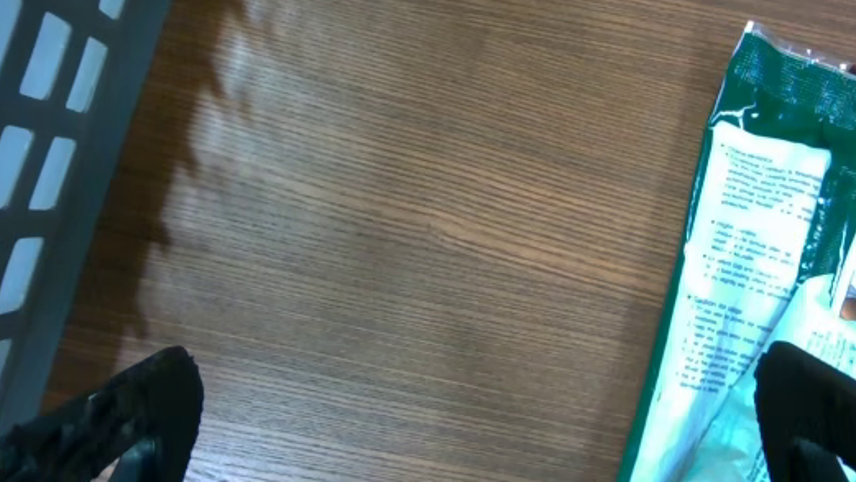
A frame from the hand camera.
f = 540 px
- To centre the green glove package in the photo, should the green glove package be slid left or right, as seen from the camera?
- left
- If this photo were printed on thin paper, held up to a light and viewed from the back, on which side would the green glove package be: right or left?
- left
